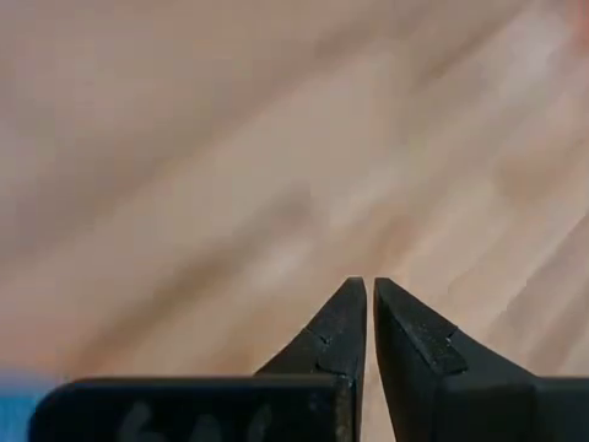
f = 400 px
The spot at (211, 95) is at a depth of 26.1 centimetres.
The z-distance from the camera to the spot at (536, 177) is 32.9 centimetres.
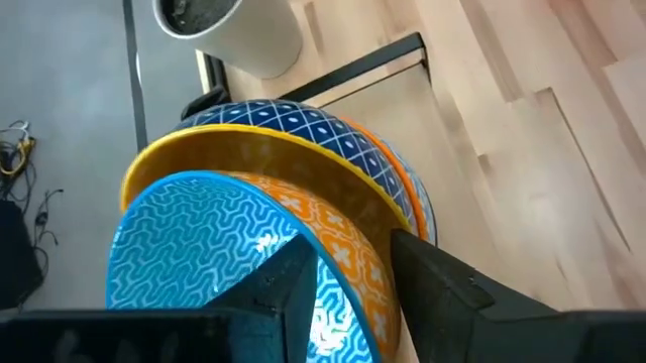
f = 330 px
The spot at (68, 89) is at a depth of 205.0 centimetres.
The z-distance from the camera to the spot at (223, 159) is 10.2 centimetres.
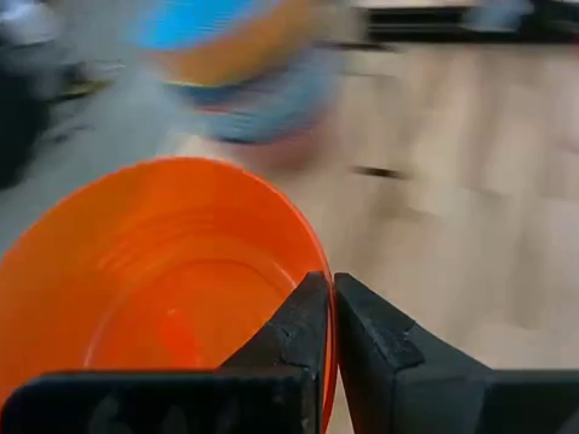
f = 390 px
The spot at (572, 294) is at a depth of 35.8 centimetres.
The z-distance from the camera to the spot at (415, 31) is 63.3 centimetres.
